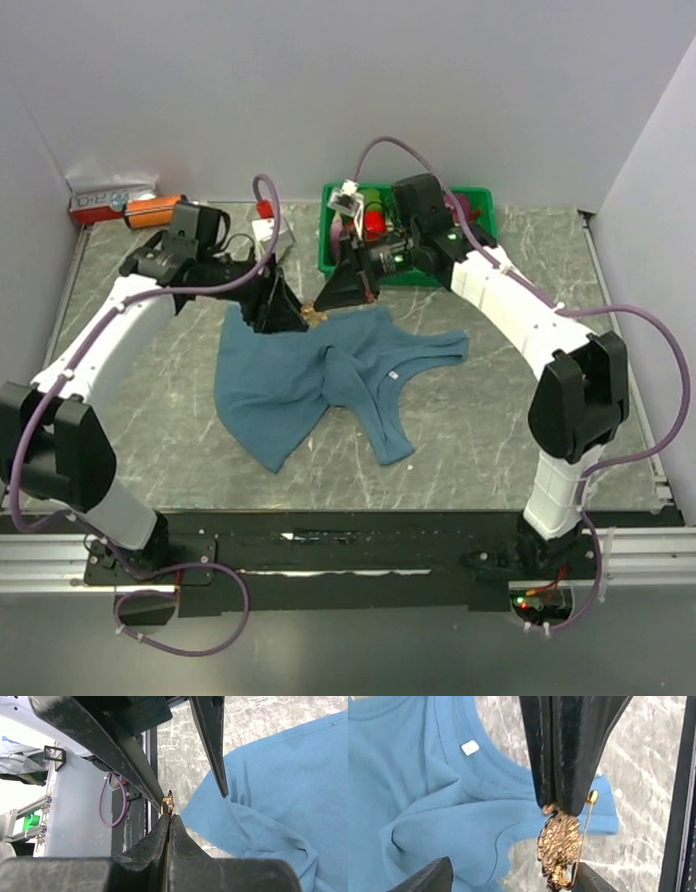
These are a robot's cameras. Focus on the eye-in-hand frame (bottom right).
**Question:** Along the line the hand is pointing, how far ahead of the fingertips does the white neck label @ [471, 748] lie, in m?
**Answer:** Estimated 0.229 m.

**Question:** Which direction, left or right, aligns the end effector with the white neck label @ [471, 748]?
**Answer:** Left.

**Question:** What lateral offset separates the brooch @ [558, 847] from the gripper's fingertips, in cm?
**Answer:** Maybe 1.6 cm right.

